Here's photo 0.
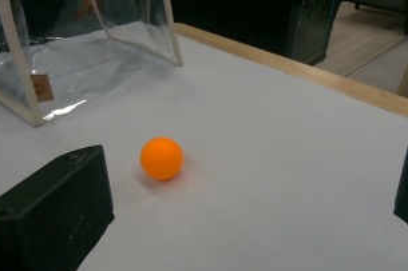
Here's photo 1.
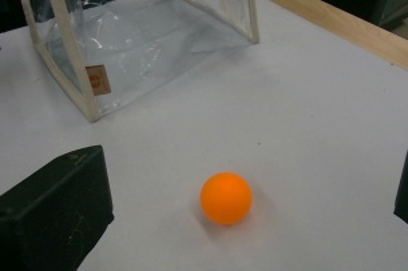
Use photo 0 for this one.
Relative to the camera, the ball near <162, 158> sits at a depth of 26.1 centimetres.
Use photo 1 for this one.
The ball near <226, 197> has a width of 3.9 centimetres.
